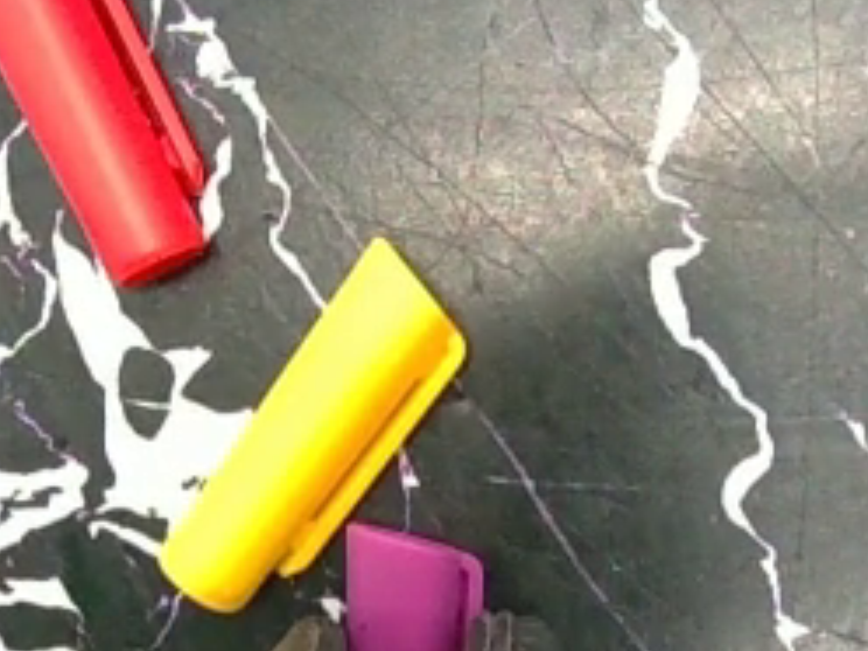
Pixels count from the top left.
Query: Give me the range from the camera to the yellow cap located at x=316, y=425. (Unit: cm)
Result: 14.1 centimetres
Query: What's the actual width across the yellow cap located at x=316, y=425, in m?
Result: 0.015 metres
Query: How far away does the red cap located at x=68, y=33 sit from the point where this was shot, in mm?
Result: 138 millimetres
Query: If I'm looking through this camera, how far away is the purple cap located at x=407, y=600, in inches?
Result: 5.6 inches
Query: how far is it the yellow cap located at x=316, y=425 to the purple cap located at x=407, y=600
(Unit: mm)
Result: 20 millimetres
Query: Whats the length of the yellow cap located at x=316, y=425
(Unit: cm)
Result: 4.1 centimetres
